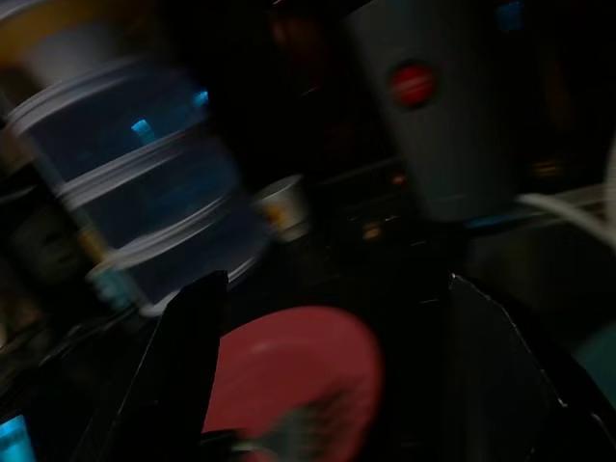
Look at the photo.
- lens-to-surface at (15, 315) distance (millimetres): 738
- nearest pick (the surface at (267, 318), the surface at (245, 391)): surface at (245, 391)
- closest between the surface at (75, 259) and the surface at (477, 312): surface at (477, 312)
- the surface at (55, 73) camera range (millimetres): 496
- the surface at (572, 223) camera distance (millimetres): 403
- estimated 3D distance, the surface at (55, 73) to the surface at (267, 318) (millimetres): 421
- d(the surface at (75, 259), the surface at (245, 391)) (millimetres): 589
